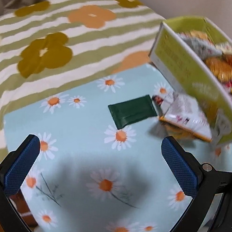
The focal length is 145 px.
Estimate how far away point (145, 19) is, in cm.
78.4
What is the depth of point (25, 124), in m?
0.246
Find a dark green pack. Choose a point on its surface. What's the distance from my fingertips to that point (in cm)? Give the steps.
Where the fingertips would meet: pixel (101, 133), depth ≈ 13.1 cm
Dark green pack: pixel (130, 113), depth ≈ 27.4 cm
Ahead = object depth − fingertip depth = 27.4 − 13.1 = 14.3 cm
Right of the fingertips ≈ 5.6 cm
Down from the fingertips ≈ 0.0 cm
Straight-line distance = √(ahead² + right² + down²) = √(14.3² + 5.6² + 0.0²) = 15.4 cm
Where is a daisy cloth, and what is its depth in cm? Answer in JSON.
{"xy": [78, 163], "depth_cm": 22.1}
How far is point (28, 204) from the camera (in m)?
0.168
